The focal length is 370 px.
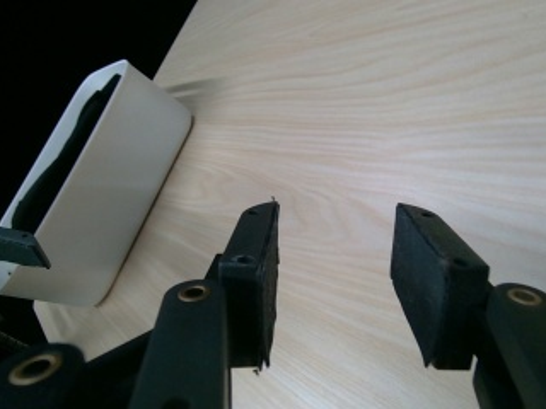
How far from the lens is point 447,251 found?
0.072 metres

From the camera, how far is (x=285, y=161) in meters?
0.306

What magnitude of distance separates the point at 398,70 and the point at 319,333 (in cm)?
18.6

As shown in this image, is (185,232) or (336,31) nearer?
(336,31)

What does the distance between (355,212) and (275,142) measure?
12.1cm

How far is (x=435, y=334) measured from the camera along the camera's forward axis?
0.072 meters

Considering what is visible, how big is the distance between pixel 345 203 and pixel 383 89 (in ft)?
0.294

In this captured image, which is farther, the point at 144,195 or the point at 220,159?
the point at 144,195

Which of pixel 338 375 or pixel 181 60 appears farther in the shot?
pixel 181 60

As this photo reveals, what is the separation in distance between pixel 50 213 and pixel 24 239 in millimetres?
145

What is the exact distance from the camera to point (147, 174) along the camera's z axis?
42.8cm

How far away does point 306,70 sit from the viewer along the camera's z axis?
1.121 ft

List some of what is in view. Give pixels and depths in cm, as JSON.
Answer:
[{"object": "bin", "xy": [121, 171], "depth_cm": 40.6}]

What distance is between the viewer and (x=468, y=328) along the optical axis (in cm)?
7.0

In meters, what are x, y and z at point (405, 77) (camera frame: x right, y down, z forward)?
(0.092, -0.088, 0.251)

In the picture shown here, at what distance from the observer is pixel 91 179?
385 millimetres

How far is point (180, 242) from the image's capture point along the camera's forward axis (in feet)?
1.214

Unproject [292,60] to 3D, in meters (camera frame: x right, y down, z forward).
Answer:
(0.020, -0.142, 0.366)
